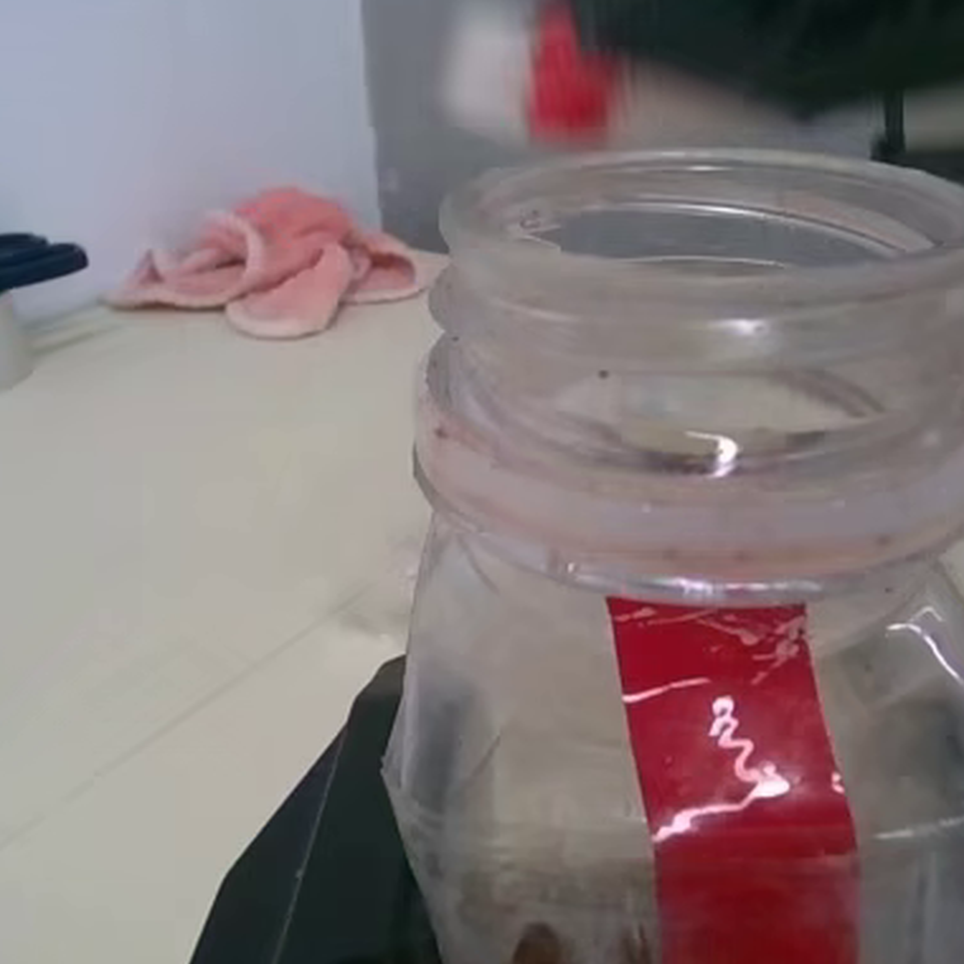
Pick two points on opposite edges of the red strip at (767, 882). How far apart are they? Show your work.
Actual size: about 1.1 cm
Edges: (658, 895), (852, 872)
Apparent size = sqrt((852 - 658)^2 + (895 - 872)^2) = 195 px
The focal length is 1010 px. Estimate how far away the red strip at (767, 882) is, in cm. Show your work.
Depth = focal length * actual size / apparent size = 1010 * 1.1 / 195 = 5.7 cm
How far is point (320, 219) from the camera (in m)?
0.711
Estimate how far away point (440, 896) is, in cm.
6.2
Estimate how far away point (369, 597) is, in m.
0.369
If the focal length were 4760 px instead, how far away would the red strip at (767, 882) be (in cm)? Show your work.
Depth = focal length * actual size / apparent size = 4760 * 1.1 / 195 = 26.9 cm
